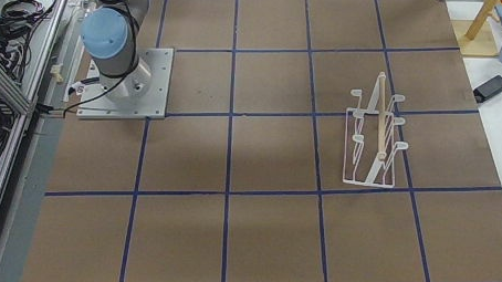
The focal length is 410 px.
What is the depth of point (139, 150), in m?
1.124
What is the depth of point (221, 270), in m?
0.968
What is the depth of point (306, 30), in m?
1.341
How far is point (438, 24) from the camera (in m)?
1.346
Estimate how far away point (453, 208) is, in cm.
103.4
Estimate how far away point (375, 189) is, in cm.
106.2
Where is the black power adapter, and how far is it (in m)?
(493, 85), 1.293 m
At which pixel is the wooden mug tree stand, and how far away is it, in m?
(478, 38), 1.400 m
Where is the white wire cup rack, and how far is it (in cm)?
(369, 136), 113.8 cm
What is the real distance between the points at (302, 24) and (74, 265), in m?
0.962
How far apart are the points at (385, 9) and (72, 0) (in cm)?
197.0
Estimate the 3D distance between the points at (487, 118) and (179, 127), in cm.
93.0
